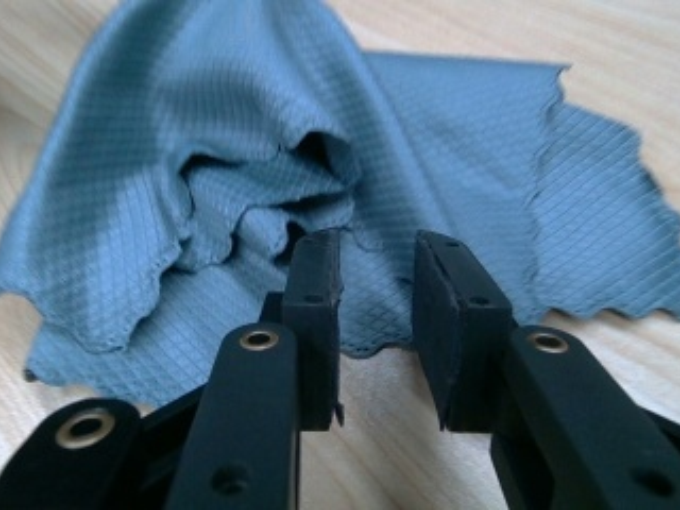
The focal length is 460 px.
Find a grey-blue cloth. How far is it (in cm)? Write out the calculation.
Position in the image: (247, 132)
Edge pixels: (6, 223), (623, 126)
Apparent size = sqrt((623 - 6)**2 + (223 - 126)**2) = 625 px
Physical size ~ 16.7 cm
Depth = focal length * physical size / apparent size = 460 * 16.7 / 625 = 12.3 cm
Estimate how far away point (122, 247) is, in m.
0.107
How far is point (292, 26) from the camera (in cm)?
12.3
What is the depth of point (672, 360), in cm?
10.8
